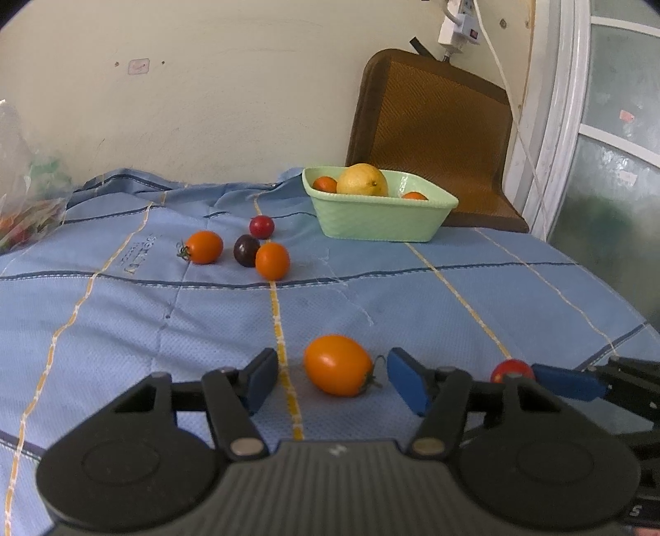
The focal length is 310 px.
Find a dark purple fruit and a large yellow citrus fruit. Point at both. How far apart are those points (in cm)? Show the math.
Dark purple fruit: pixel (246, 248), depth ≈ 24.5 cm
Large yellow citrus fruit: pixel (361, 179), depth ≈ 35.7 cm
Gap across the image ≈ 14.1 cm
Depth gap = 35.7 − 24.5 = 11.2 cm
Total distance = √(gap across the image² + depth gap²) = √(14.1² + 11.2²) = 18.0 cm
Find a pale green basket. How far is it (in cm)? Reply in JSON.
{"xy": [392, 218], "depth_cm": 31.7}
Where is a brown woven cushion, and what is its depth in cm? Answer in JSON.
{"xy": [427, 118], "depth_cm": 45.9}
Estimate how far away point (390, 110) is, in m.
0.435
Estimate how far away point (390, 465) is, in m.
0.054
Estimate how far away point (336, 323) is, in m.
0.203
